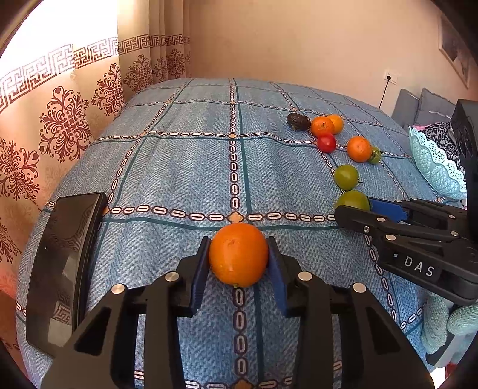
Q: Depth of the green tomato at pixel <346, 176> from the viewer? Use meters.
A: around 0.173 m
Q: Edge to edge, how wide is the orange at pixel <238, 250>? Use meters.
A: around 0.034 m
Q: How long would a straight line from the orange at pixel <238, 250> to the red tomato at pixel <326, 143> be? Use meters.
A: around 0.203 m
